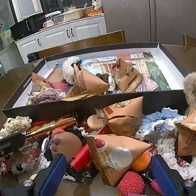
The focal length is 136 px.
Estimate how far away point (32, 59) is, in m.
0.514
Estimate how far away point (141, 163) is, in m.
0.121
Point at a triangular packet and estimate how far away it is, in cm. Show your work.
Position in the image: (115, 155)
Endpoints: (95, 135), (130, 166)
Apparent size = √((130 − 95)² + (166 − 135)²) = 47 px
Actual size ≈ 4.0 cm
Depth = focal length × actual size / apparent size = 136 × 4.0 / 47 = 11.6 cm
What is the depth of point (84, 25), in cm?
130.0
